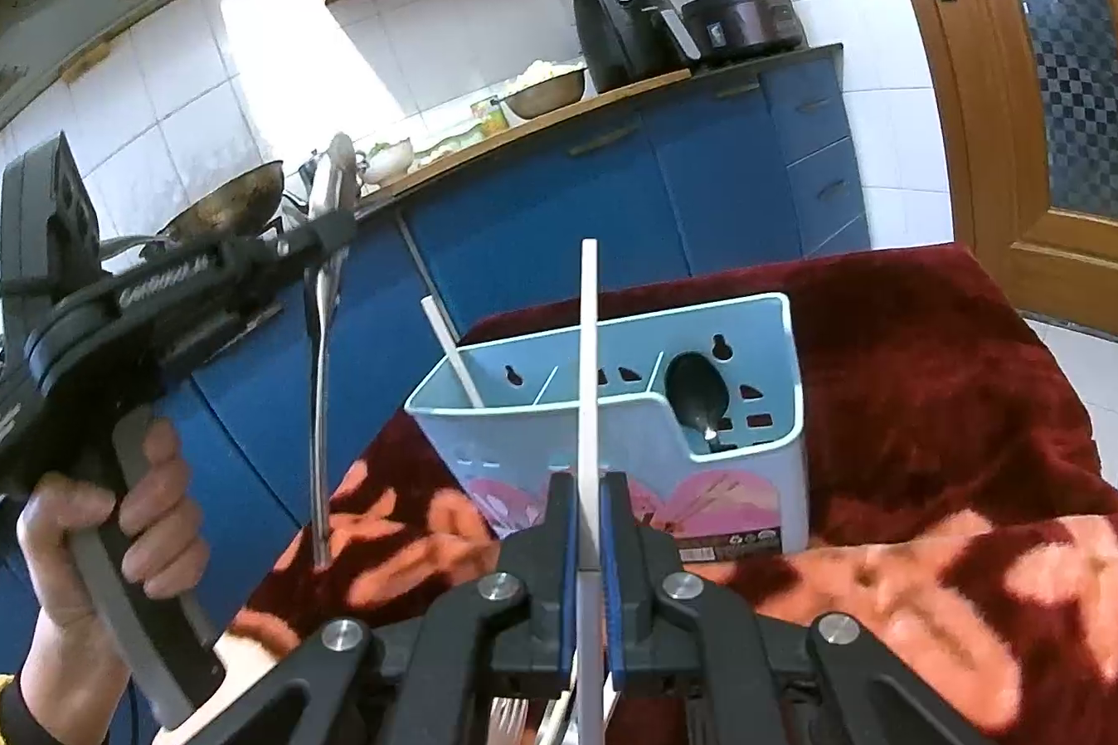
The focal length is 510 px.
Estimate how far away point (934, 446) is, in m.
0.231
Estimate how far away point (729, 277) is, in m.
0.494
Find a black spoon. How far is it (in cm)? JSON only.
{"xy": [694, 383], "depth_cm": 23.8}
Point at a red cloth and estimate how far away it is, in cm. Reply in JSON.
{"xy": [994, 548], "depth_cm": 16.0}
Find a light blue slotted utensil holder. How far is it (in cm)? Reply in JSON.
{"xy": [731, 503], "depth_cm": 21.1}
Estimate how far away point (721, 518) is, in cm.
21.9
